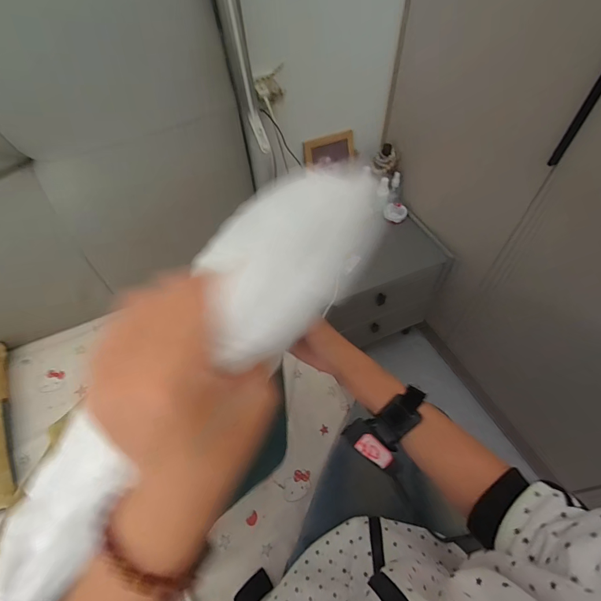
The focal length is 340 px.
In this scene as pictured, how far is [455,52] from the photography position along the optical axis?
0.753 meters

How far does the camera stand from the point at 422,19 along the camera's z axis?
30.46 inches

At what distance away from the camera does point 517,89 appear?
65.0 cm

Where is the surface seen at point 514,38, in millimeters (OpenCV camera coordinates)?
(396, -485, 634)

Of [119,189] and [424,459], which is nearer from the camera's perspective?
[424,459]

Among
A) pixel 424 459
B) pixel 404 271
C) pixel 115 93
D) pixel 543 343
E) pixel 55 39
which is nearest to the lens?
pixel 424 459

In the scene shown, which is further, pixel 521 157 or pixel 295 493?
pixel 521 157

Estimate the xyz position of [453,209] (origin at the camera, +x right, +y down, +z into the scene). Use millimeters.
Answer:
(408, -243, 915)

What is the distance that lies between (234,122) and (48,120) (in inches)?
11.28

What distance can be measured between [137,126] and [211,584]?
74.1 centimetres

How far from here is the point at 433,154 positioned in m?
0.921

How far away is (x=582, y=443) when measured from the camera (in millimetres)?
801

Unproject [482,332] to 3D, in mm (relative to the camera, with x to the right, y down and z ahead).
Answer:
(494, 87, 929)

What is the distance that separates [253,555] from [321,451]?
189 millimetres

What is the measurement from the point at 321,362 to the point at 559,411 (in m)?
0.738

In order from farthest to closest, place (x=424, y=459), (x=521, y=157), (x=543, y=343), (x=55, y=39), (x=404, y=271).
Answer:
(x=404, y=271) > (x=543, y=343) > (x=521, y=157) > (x=55, y=39) > (x=424, y=459)

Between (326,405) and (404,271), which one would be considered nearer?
(326,405)

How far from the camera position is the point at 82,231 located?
59.0 cm

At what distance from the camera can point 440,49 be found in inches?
30.56

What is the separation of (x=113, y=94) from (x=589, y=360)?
998mm

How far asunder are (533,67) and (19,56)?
81.1cm

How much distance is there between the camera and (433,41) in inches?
30.73

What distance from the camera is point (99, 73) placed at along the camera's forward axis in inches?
20.74
